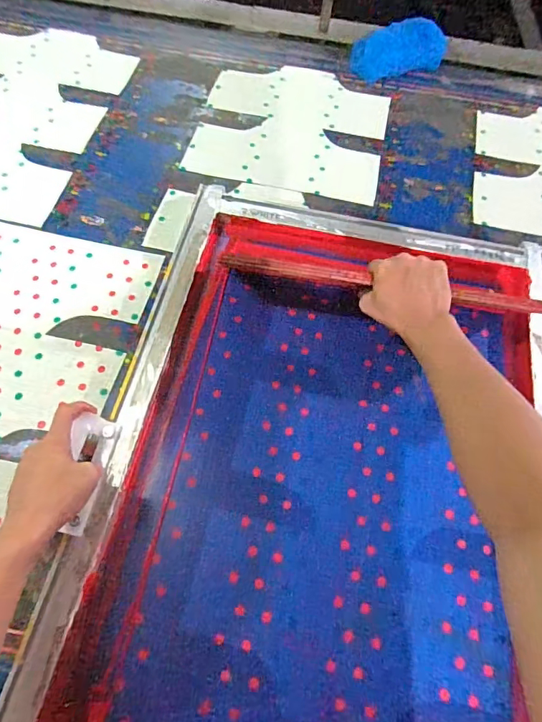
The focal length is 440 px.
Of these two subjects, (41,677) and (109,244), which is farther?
(109,244)

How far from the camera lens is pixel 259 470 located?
0.520 m

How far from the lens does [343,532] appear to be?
0.493 metres

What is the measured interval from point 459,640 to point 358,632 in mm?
103

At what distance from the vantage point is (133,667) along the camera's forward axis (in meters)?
0.430

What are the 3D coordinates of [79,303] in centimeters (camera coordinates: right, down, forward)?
(-26.7, -8.0, 61.5)

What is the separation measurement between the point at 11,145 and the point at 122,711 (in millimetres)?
836

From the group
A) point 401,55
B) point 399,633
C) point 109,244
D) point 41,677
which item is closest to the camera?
point 41,677

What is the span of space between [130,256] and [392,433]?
44.9 centimetres

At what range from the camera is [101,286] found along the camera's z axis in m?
0.628

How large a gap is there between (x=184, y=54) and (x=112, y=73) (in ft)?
0.497

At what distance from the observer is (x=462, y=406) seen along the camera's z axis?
0.406 m

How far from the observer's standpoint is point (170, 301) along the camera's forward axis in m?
0.592

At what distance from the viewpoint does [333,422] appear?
21.58 inches

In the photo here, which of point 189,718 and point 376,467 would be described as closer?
point 189,718

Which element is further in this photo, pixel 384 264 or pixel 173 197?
pixel 173 197

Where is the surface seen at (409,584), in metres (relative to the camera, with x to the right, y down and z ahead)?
(0.150, 0.242, 0.476)

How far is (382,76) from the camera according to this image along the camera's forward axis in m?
0.869

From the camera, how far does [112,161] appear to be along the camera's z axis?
0.749 m

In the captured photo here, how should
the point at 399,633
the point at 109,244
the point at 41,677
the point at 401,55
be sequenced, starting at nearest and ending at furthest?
the point at 41,677 < the point at 399,633 < the point at 109,244 < the point at 401,55

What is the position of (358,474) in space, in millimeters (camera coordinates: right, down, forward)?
(103, 134, 520)

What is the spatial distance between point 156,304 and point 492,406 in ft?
1.387

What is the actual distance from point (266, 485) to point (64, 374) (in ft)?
0.960
